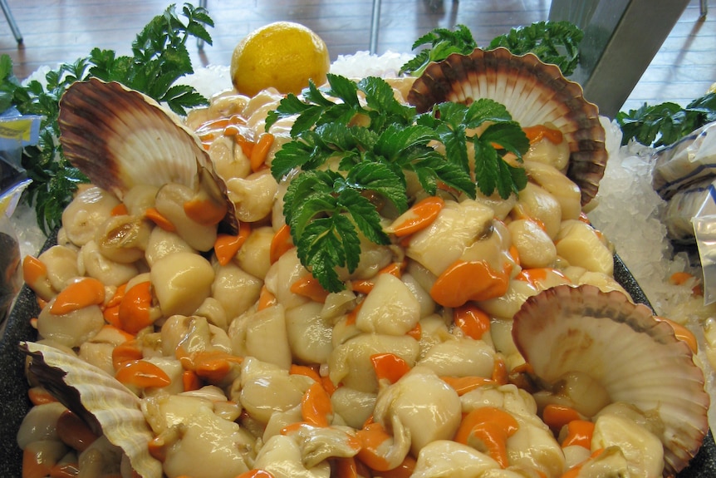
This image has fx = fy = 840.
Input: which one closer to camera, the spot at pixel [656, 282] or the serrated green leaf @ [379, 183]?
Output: the serrated green leaf @ [379, 183]
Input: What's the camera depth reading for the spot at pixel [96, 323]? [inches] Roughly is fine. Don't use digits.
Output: nineteen inches
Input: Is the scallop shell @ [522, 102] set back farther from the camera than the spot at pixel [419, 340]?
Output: yep
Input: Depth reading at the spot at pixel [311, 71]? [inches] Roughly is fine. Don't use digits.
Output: twenty-seven inches
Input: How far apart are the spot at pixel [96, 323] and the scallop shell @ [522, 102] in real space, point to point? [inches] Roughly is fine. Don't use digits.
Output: eleven inches
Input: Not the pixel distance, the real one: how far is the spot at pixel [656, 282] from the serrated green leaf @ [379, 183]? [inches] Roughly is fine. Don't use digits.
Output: nine inches
